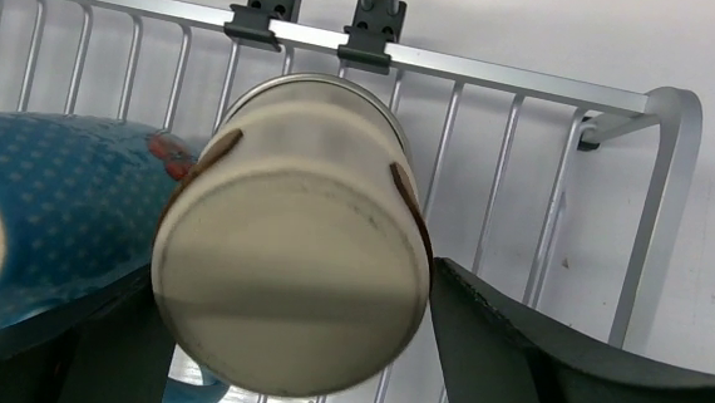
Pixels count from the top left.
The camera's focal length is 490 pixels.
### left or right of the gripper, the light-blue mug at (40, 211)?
left

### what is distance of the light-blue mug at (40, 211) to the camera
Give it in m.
0.120 m

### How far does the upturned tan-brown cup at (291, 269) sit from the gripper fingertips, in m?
0.045 m

